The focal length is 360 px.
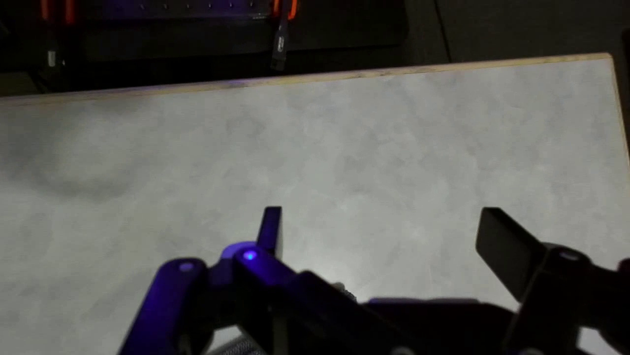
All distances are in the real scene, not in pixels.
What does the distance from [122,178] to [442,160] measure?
394 mm

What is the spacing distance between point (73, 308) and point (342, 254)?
11.61 inches

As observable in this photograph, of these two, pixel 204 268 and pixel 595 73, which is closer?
pixel 204 268

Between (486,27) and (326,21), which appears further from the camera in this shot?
(486,27)

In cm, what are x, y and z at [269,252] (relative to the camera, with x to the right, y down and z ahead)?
(-1.6, 2.5, 12.2)

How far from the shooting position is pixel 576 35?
1499 millimetres

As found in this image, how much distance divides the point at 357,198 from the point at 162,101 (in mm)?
255

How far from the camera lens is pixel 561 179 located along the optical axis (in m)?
0.55

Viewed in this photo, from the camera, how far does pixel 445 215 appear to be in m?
0.49

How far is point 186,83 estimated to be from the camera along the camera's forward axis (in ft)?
1.34

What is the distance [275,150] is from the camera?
43.2cm

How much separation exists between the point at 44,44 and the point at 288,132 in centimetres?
27.0

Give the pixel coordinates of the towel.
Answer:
(239, 348)

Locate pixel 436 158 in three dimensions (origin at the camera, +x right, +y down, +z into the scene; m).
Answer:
(0.163, -0.028, 0.490)

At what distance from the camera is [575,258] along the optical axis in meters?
0.11

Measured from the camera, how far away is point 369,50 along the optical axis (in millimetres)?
530

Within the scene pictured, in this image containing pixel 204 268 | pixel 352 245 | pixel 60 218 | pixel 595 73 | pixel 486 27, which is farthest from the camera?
pixel 486 27

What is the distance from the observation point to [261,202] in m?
0.43
